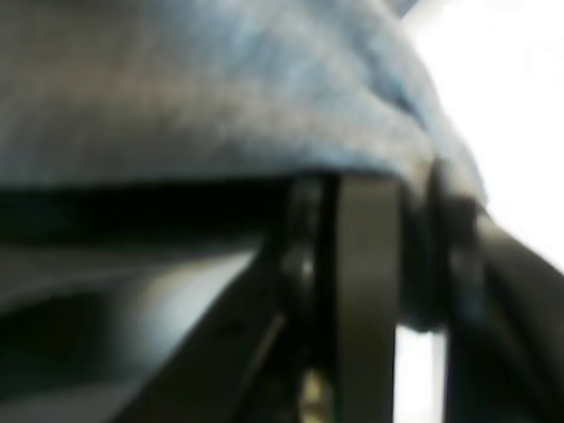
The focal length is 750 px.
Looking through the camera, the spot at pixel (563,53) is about two hundred fifty-two millimetres away.
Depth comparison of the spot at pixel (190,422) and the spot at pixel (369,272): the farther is the spot at pixel (369,272).
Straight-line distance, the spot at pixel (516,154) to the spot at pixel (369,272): one hundred sixty-seven millimetres.
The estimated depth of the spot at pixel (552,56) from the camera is two hundred fifty-one millimetres.
